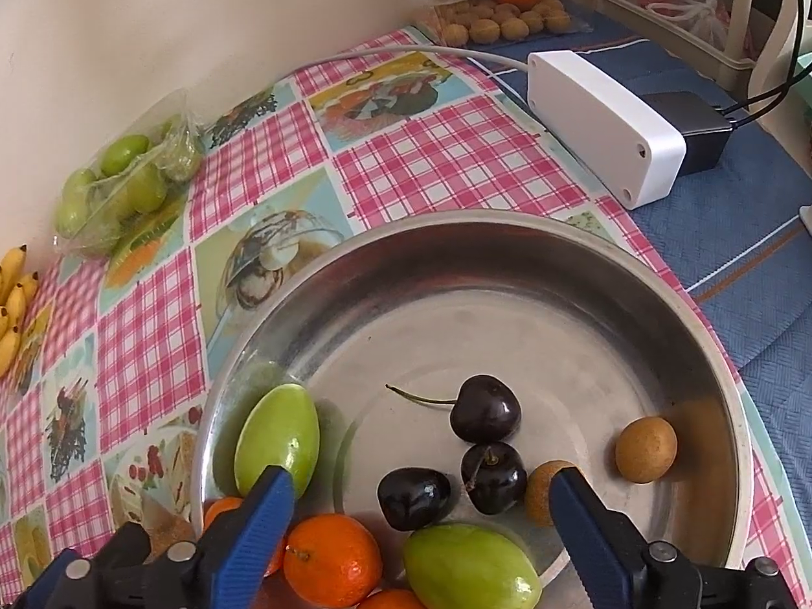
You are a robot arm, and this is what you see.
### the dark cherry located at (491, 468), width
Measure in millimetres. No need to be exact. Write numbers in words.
twenty-three millimetres

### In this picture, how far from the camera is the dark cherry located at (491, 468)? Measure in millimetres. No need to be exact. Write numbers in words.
one hundred forty millimetres

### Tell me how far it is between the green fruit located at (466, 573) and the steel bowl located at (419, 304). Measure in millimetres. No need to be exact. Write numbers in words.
one hundred twenty-four millimetres

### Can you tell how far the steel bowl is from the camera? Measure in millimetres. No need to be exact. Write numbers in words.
one hundred ninety-four millimetres

